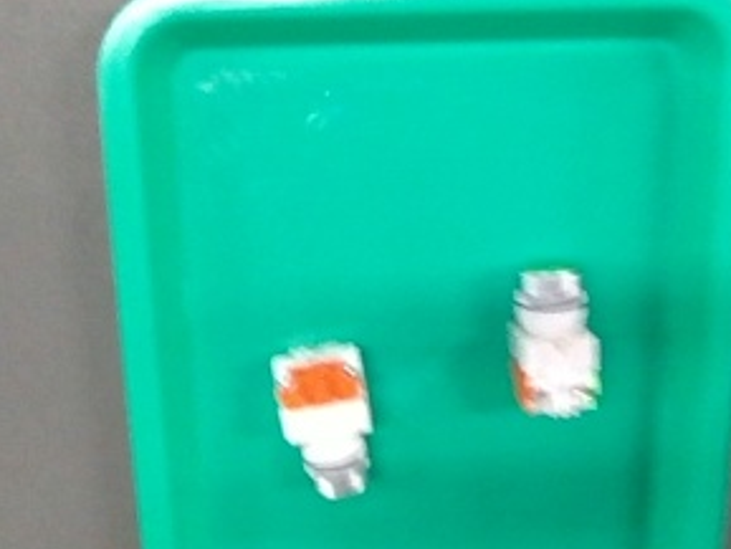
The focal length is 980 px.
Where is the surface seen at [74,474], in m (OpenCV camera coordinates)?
(-0.137, 0.094, 0.452)

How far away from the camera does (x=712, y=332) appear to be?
41.7 centimetres

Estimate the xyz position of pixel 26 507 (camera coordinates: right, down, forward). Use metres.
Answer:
(-0.162, 0.111, 0.455)

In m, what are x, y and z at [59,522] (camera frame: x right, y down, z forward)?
(-0.147, 0.119, 0.456)

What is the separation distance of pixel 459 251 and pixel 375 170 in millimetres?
51

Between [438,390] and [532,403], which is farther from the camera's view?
[438,390]

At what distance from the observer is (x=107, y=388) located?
0.445 metres

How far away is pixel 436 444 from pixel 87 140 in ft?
0.673

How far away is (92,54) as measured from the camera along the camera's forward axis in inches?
16.53

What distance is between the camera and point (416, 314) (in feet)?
1.448

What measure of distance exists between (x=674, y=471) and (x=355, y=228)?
0.182 metres

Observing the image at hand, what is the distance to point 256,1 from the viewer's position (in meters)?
0.398

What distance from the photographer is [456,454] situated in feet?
1.489

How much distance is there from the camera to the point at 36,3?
1.365 feet

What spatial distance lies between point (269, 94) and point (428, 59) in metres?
0.068

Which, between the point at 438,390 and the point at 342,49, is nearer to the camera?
the point at 342,49

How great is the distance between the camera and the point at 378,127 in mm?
427

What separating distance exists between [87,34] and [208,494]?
0.208 metres

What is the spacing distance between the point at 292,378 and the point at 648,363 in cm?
16.3

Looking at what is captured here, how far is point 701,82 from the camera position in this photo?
41.5 centimetres
